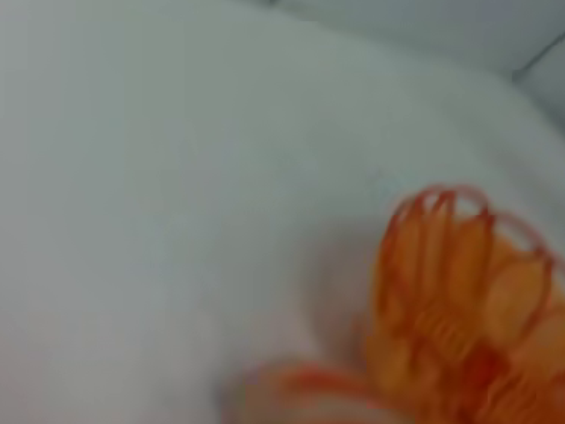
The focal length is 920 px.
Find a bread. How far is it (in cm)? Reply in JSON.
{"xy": [320, 415], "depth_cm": 25.1}
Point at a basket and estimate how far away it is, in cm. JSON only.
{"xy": [509, 336], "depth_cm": 40.8}
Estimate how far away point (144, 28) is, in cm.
45.0
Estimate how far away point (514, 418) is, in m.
0.362
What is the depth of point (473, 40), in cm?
78.8
